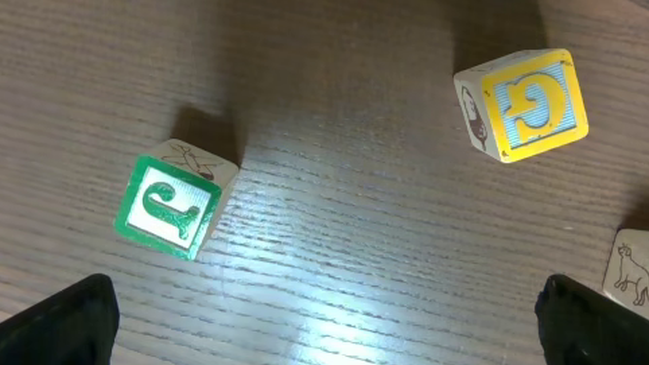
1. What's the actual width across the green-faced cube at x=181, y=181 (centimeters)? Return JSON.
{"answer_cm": 3}
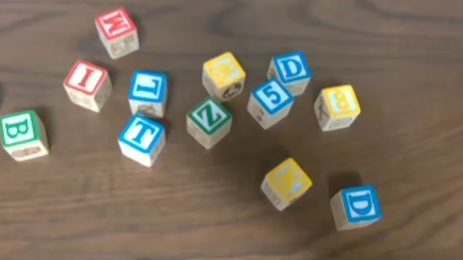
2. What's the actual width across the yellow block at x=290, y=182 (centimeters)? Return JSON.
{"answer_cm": 3}
